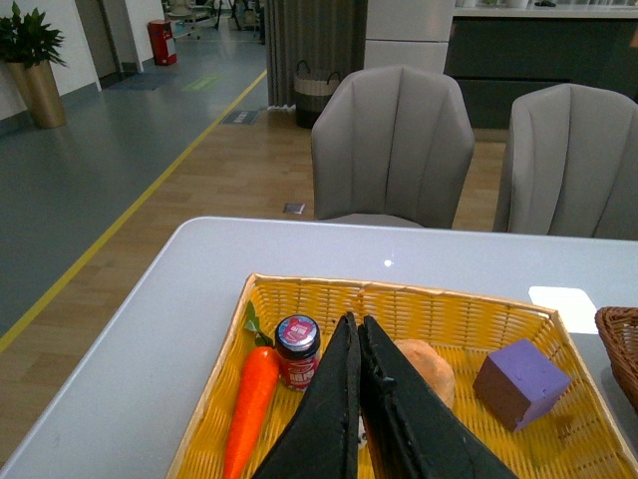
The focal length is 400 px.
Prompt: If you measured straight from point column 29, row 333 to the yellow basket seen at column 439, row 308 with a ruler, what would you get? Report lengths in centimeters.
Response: 161.5 cm

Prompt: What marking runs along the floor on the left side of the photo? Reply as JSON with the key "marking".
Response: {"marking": "a long yellow line"}

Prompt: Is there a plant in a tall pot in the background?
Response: Yes, a leafy plant in a tall pot stands at the upper left.

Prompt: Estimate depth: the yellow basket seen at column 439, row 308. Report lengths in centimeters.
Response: 49.2 cm

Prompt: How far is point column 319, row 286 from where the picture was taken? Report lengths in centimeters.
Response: 50.0 cm

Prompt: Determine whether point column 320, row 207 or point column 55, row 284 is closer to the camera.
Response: Point column 320, row 207

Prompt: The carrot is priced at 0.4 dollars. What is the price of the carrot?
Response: The carrot is priced at 0.4 dollars.

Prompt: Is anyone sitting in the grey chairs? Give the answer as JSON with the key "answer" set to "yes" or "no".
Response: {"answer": "no"}

